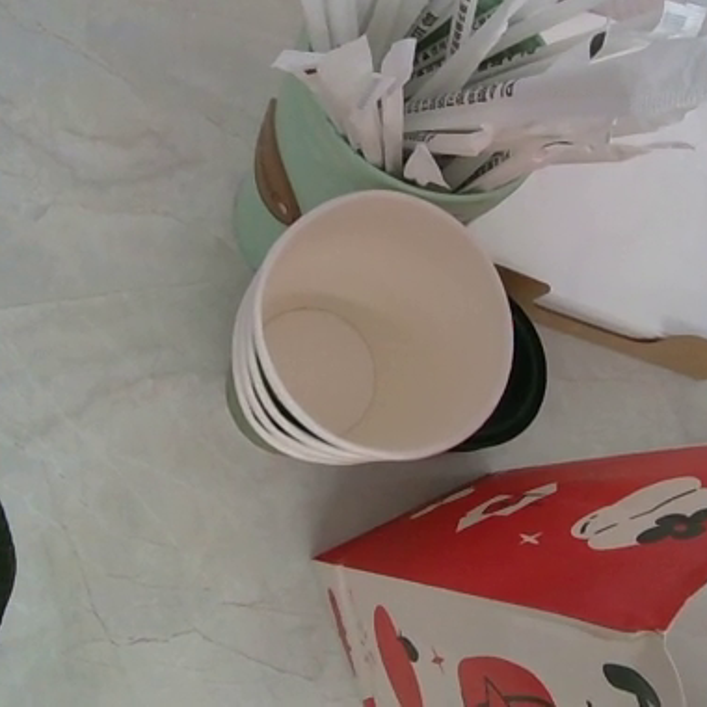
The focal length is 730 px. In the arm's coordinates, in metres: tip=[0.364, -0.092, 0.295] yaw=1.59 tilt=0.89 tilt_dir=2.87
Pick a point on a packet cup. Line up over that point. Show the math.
Packet cup: at (319, 159)
Going straight down, the gripper lands at: (166, 553)
Offset right in the picture ~ 0.030 m
Offset up in the picture ~ 0.133 m
Picture right, in the arm's axes = (cos(yaw), sin(yaw)) = (cos(1.59), sin(1.59)) = (-0.019, 1.000)
Picture up, in the arm's axes = (-sin(yaw), cos(yaw)) = (-1.000, -0.019)
Move = offset right * picture right + offset up * picture up = 0.030 * (-0.019, 1.000) + 0.133 * (-1.000, -0.019) = (-0.134, 0.027) m
Goal = tip + move = (0.364, -0.092) + (-0.134, 0.027) = (0.230, -0.065) m
Distance to move = sqrt((-0.134)**2 + 0.027**2) = 0.137 m
Lined up already (within 0.02 m)? 0.137 >= 0.02, so no
